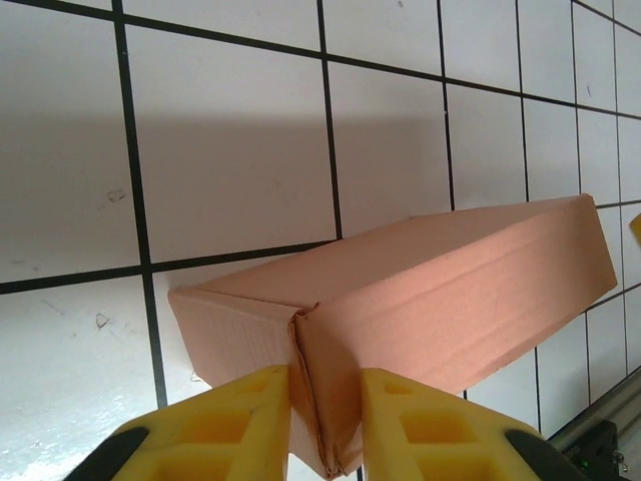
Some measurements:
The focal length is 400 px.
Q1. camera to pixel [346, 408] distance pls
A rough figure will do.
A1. 0.09 metres

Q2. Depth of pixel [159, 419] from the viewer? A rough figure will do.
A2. 0.07 metres

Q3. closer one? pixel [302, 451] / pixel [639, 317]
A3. Pixel [302, 451]

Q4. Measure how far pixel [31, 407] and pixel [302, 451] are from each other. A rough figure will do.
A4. 0.11 metres

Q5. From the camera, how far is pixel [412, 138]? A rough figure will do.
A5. 0.25 metres

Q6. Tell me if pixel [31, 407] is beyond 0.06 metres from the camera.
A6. Yep

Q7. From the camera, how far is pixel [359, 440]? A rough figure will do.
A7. 0.09 metres

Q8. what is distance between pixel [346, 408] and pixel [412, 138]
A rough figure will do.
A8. 0.20 metres

